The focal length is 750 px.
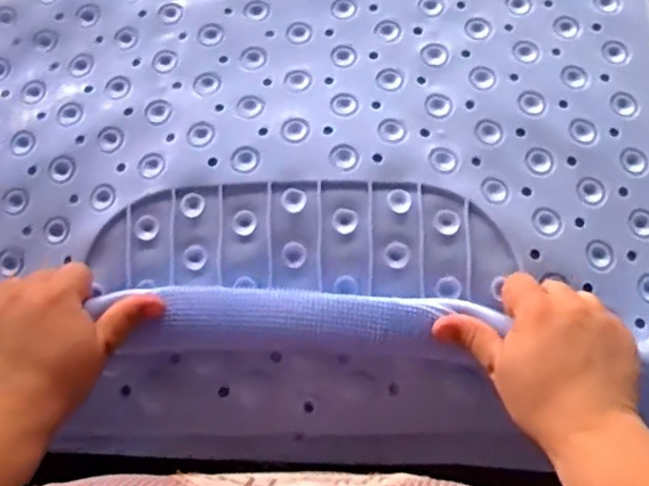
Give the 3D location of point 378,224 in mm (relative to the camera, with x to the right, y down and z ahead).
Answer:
(41, -15, 559)

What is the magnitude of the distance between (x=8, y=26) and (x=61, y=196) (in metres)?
0.176

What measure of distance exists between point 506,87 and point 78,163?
0.351m

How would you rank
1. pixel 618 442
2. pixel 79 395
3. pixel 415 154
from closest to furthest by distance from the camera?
pixel 618 442 → pixel 79 395 → pixel 415 154

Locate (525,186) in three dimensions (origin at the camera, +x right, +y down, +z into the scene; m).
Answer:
(0.154, -0.044, 0.569)

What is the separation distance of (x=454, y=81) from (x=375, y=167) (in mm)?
104

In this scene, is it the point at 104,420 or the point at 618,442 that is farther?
the point at 104,420

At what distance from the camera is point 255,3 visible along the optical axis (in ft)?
2.092

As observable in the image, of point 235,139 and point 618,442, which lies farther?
point 235,139

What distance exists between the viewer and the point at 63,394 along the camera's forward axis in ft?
1.640

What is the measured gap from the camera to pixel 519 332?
0.490 metres

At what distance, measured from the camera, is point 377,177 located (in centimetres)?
56.6

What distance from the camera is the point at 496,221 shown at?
0.561 m

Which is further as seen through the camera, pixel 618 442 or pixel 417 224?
pixel 417 224

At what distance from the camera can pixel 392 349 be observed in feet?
1.860

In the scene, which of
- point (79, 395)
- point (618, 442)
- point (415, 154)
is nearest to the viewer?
point (618, 442)

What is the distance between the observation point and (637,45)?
613mm

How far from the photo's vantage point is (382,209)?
56.0cm

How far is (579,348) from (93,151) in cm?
39.4

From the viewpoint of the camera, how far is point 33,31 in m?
0.638

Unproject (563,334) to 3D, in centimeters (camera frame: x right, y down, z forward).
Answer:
(15.1, 5.7, 47.6)

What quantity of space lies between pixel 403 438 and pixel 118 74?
1.231ft

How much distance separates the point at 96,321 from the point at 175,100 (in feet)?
0.627
